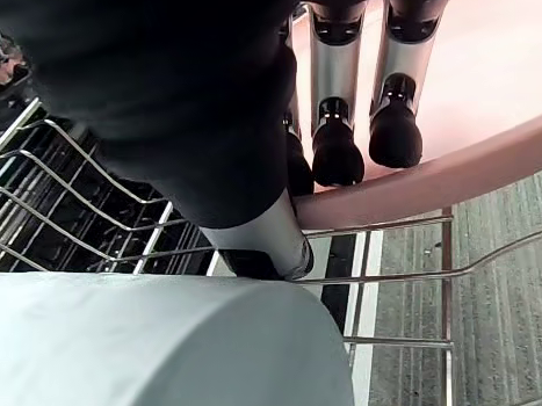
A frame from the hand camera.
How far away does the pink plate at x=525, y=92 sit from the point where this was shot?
13.1 centimetres.
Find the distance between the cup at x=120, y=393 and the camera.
4.7 centimetres.
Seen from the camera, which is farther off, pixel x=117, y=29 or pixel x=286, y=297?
Pixel x=286, y=297.
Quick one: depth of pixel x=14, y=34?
4.7 centimetres.
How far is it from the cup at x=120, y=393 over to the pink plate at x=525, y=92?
15.7 centimetres.
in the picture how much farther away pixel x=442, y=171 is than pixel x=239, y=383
3.3 centimetres.
